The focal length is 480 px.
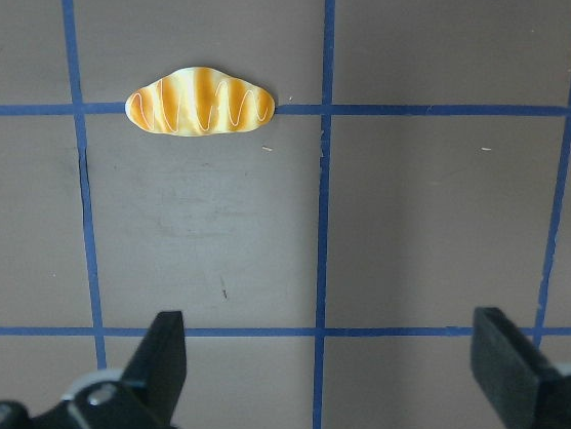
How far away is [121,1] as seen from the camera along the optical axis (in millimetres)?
436

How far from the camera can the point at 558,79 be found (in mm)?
450

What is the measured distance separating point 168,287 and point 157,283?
0.041 ft

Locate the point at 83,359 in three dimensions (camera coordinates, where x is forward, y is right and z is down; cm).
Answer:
(53.7, -22.3, 16.0)

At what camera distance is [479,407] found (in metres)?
0.550

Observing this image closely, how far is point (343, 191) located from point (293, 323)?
156mm

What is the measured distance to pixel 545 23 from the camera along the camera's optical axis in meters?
0.436

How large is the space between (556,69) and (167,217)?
1.330 feet

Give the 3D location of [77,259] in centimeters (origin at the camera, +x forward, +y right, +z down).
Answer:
(50.5, -21.7, 4.6)

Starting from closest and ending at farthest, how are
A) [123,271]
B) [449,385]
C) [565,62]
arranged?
[565,62], [123,271], [449,385]

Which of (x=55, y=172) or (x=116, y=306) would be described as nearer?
(x=55, y=172)

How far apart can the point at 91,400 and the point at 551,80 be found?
0.488 m

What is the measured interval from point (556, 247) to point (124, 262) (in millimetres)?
451

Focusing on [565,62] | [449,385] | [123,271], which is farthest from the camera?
[449,385]

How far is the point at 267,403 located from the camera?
550 mm

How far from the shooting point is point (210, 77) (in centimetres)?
43.0

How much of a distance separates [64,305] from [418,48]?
44.8 centimetres

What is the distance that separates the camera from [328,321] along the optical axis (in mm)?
522

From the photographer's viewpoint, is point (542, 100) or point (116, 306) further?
point (116, 306)

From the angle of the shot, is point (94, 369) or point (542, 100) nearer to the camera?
point (542, 100)

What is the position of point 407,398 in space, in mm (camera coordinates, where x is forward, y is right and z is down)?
(548, 139, 209)

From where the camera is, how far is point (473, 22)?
437mm

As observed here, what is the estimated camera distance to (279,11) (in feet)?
1.433
